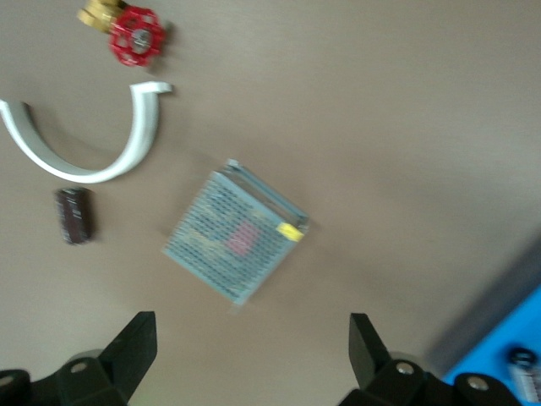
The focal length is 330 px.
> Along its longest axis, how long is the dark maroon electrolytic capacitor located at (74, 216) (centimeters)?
Roughly 6.6 cm.
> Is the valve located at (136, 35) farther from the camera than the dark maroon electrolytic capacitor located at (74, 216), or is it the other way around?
The dark maroon electrolytic capacitor lies farther out.
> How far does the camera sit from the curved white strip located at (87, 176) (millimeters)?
Looks like 351 mm.
